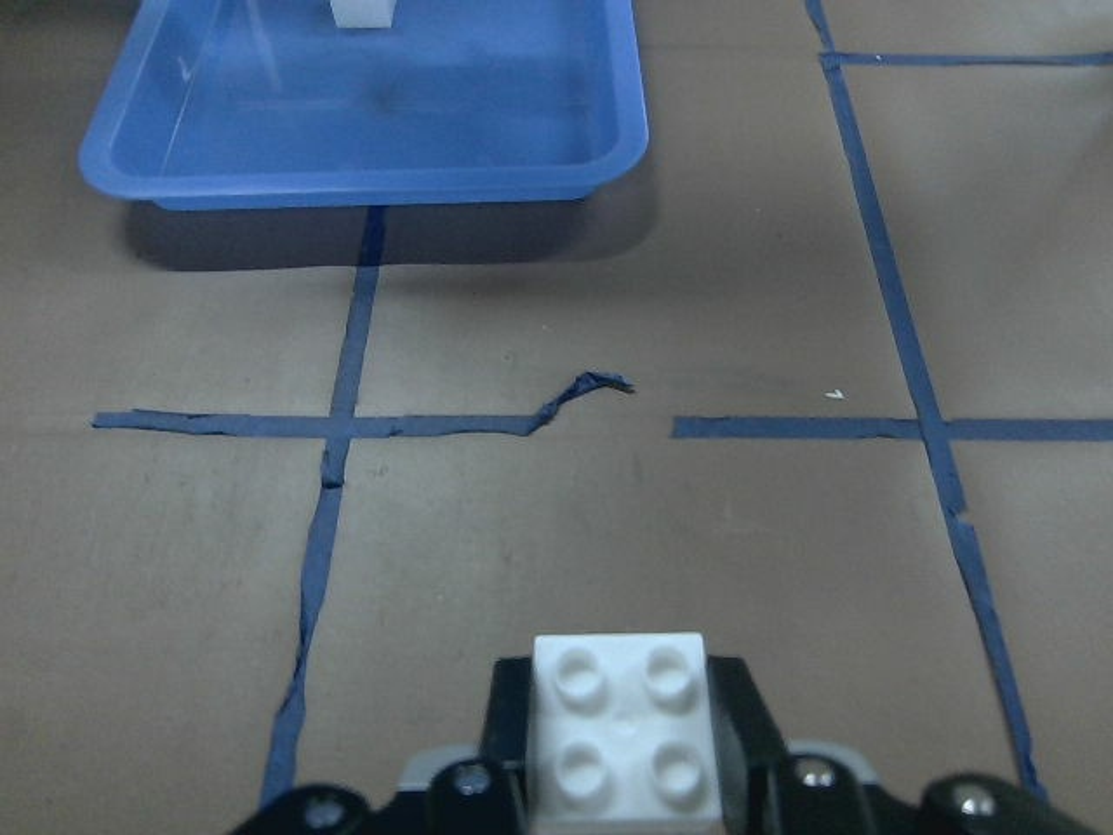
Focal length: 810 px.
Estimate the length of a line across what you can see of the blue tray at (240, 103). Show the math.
Real span ≈ 26.2 cm
Edges: (101, 104), (642, 104)
Span in the image = 642 − 101 = 541 px
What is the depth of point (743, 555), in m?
0.30
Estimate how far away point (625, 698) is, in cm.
14.6
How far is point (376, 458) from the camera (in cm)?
32.2
